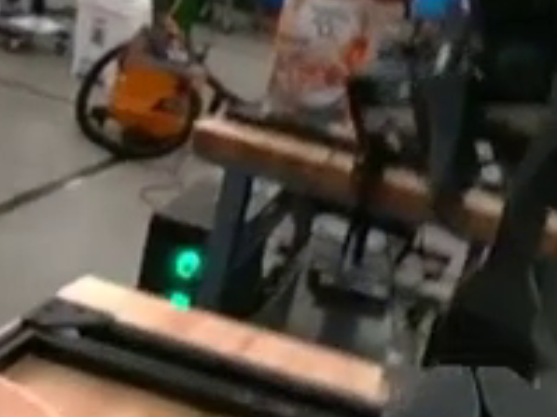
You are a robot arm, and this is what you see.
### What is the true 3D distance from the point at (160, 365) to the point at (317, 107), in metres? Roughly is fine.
1.38 metres

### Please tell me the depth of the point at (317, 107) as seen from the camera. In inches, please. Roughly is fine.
83 inches

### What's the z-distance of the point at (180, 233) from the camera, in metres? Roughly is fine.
2.38 metres

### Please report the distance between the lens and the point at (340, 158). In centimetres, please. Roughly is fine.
186 centimetres

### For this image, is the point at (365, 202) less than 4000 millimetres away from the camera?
yep

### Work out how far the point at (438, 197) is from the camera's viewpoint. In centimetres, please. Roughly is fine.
39 centimetres

